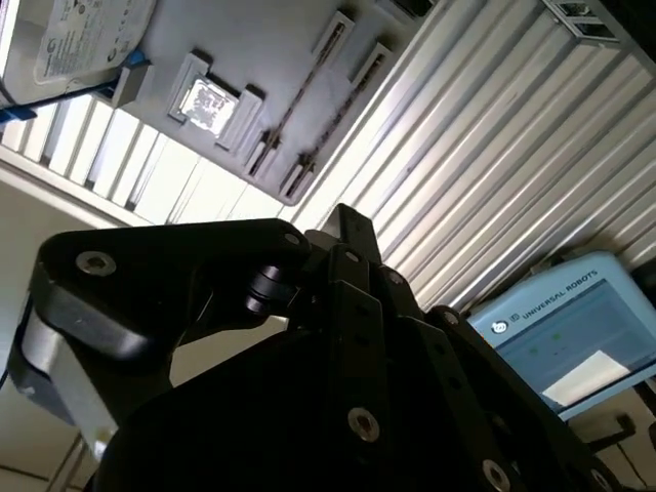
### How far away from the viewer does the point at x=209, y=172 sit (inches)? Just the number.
14.5

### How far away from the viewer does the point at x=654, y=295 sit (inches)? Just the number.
17.0

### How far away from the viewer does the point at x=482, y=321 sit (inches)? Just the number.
16.2

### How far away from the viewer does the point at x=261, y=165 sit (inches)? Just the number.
13.2

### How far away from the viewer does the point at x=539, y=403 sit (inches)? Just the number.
3.6

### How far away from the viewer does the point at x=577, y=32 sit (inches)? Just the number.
11.7

